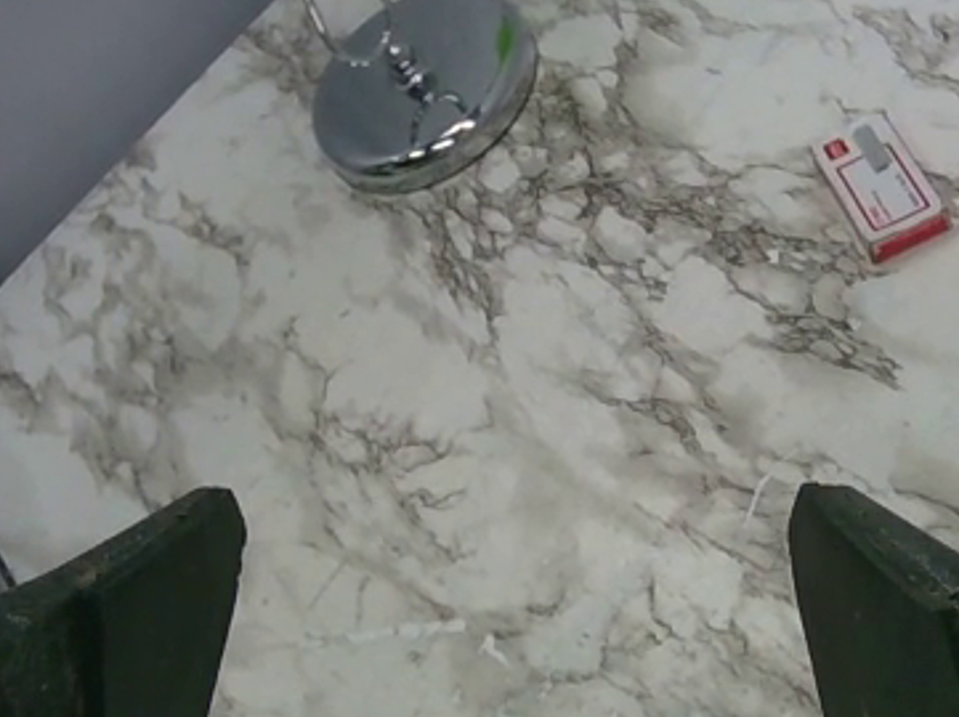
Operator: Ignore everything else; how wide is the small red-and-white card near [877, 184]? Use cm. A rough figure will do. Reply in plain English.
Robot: Roughly 4 centimetres.
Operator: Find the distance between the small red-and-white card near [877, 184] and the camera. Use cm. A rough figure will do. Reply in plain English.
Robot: Around 47 centimetres.
